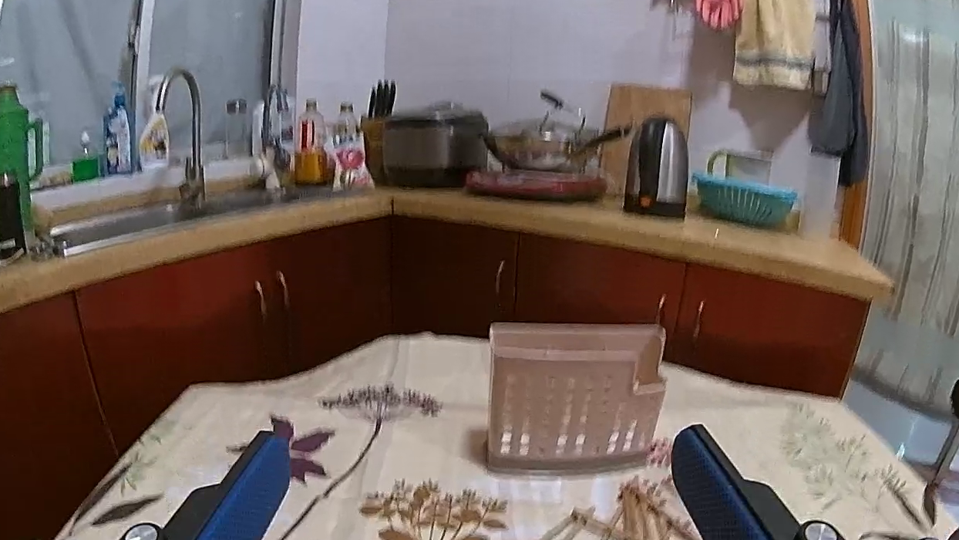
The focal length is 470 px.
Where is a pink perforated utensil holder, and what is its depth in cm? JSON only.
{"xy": [576, 397], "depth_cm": 44.7}
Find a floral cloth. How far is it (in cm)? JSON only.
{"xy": [392, 519], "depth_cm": 40.8}
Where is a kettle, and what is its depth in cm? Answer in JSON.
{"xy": [657, 178], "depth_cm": 95.5}
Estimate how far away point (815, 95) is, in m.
0.993
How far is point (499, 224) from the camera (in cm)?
101.2
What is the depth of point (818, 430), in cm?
53.3
